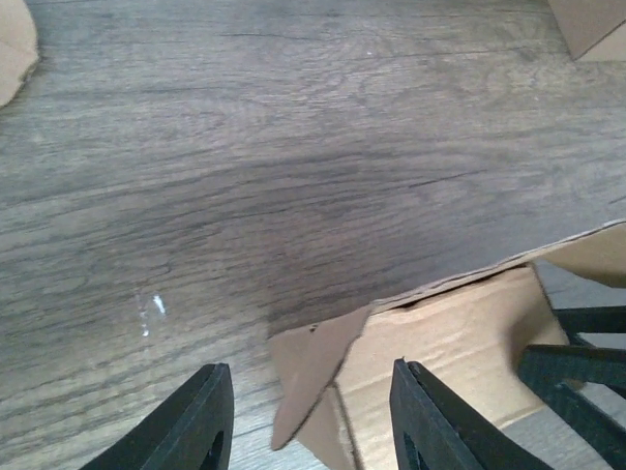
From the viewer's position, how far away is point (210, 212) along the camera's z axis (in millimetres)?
257

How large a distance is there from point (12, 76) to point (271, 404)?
251 millimetres

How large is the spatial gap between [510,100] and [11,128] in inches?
14.82

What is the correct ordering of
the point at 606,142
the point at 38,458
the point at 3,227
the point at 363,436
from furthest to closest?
the point at 606,142 → the point at 3,227 → the point at 38,458 → the point at 363,436

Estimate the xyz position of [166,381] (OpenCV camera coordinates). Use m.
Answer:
(-0.082, 0.081, 0.223)

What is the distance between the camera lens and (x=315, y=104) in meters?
0.30

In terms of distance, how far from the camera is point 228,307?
0.24 meters

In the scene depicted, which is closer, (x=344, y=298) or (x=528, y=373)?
(x=528, y=373)

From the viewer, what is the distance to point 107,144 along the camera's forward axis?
0.25 meters

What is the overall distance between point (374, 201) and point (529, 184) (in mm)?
142

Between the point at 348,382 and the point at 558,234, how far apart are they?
0.866ft

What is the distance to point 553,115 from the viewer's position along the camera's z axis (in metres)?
0.36

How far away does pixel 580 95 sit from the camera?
0.38 meters

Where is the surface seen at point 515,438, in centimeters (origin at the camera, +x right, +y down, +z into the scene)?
(13.5, 13.6, 26.7)

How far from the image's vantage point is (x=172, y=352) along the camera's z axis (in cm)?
22.8

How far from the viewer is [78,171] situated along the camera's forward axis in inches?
9.58

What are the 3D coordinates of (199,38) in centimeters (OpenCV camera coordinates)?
(-8.3, -14.2, 29.2)

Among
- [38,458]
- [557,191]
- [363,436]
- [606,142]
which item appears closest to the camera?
[363,436]

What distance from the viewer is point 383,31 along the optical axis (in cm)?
34.0

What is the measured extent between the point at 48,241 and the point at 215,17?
0.650 feet

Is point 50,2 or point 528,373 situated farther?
point 50,2

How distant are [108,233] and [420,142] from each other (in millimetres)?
231

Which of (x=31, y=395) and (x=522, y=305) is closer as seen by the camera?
(x=522, y=305)
